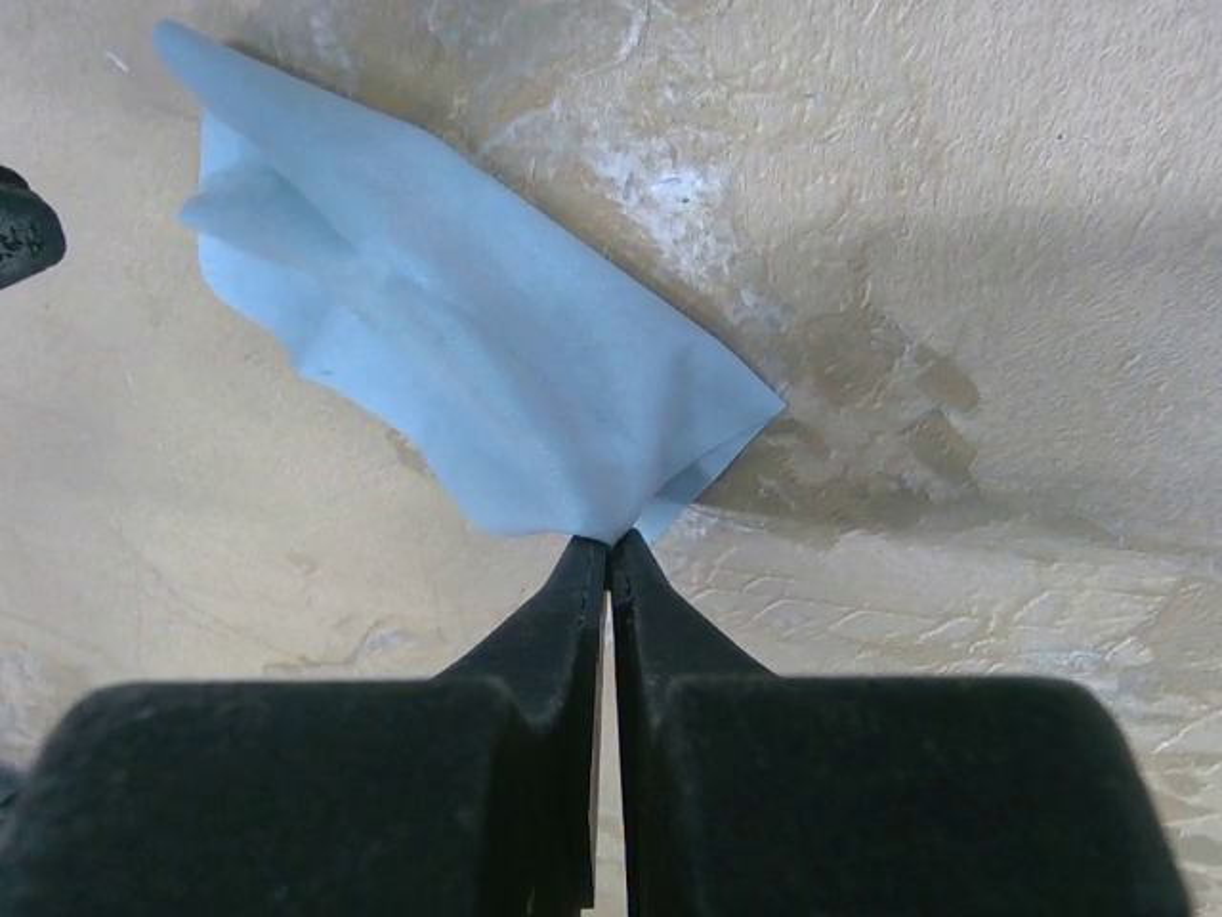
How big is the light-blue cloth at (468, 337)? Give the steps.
True span: about 12.6 cm
Opposite edges: (203, 141), (690, 501)
Span in pixels = sqrt((690 - 203)^2 + (501 - 141)^2) = 606 px
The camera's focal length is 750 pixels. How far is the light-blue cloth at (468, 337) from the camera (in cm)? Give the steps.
Distance = focal length * true span / span in pixels = 750 * 12.6 / 606 = 15.6 cm
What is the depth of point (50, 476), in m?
0.230
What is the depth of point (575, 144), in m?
0.134
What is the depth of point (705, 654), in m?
0.085
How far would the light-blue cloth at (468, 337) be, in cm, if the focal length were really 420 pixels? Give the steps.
Distance = focal length * true span / span in pixels = 420 * 12.6 / 606 = 8.7 cm
